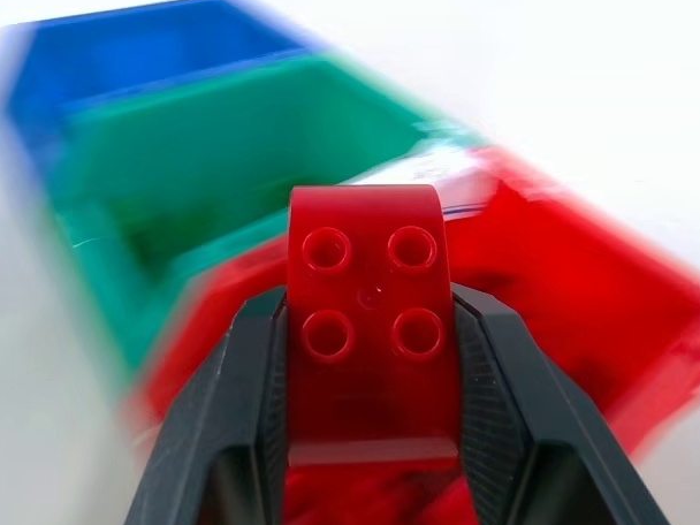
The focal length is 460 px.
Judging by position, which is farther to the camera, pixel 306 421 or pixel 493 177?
pixel 493 177

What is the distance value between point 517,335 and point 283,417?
38mm

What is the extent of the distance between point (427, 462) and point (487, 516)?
0.047 ft

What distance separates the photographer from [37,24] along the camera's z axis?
0.865 feet

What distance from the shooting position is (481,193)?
0.184 meters

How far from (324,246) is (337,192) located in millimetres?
13

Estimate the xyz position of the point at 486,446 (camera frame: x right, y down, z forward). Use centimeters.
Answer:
(2.0, 2.7, 6.6)

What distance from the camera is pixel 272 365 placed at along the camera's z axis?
2.57 inches

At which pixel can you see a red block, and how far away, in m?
(371, 334), 0.079 m

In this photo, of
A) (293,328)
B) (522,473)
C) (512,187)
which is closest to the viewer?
(522,473)

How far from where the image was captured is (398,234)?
3.31 inches

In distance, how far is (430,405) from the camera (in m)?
0.076

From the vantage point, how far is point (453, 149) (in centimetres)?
19.0

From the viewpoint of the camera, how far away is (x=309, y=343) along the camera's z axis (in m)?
0.078

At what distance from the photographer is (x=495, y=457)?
0.063 metres

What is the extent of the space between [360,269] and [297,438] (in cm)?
3.1

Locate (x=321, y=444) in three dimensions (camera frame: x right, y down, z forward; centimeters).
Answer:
(-0.5, 3.1, 7.6)

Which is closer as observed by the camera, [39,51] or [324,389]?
[324,389]
